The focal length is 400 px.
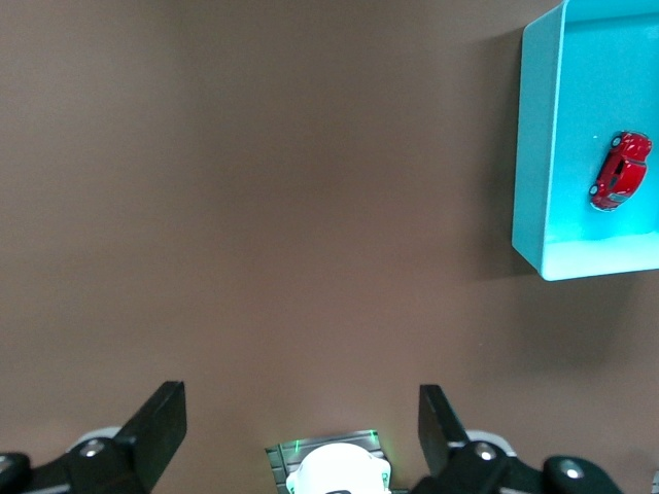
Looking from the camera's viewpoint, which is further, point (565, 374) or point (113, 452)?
point (565, 374)

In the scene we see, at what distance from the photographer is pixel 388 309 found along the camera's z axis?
2.035ft

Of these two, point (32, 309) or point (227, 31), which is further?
point (32, 309)

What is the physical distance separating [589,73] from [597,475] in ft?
1.915

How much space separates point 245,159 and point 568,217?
1.559ft

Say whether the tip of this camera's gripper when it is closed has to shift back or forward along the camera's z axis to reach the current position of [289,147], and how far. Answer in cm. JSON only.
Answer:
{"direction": "forward", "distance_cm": 37.0}

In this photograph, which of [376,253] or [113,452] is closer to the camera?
[113,452]

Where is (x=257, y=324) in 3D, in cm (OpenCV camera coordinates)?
(-11.5, 11.8, 61.8)

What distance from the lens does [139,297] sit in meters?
0.594

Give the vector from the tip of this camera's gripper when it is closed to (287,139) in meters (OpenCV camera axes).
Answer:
(-0.048, -0.205, 0.366)

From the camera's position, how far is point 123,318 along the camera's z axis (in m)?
0.603

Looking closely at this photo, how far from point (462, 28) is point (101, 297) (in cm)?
62.5

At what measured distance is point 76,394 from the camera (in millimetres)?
643

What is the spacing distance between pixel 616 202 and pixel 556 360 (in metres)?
0.281

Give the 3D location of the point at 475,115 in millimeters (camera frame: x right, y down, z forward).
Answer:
(192, -179, 533)

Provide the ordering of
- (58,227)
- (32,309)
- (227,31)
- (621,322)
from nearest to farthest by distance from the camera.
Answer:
(227,31)
(58,227)
(32,309)
(621,322)

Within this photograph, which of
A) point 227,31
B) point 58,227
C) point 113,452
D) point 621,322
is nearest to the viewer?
point 113,452

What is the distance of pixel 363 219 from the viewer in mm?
571

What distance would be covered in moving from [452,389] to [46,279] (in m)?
0.660

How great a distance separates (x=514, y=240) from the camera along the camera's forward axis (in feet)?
1.909

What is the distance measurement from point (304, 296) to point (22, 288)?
0.414 metres

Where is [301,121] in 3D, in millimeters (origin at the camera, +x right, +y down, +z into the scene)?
(-41, -167, 524)

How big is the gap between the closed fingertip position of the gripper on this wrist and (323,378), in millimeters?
515

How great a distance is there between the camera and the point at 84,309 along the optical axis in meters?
0.595

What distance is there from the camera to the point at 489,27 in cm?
49.8

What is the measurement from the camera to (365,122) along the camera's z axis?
1.733ft

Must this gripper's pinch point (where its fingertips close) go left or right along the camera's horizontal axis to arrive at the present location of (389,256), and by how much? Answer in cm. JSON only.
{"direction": "right", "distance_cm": 9.6}
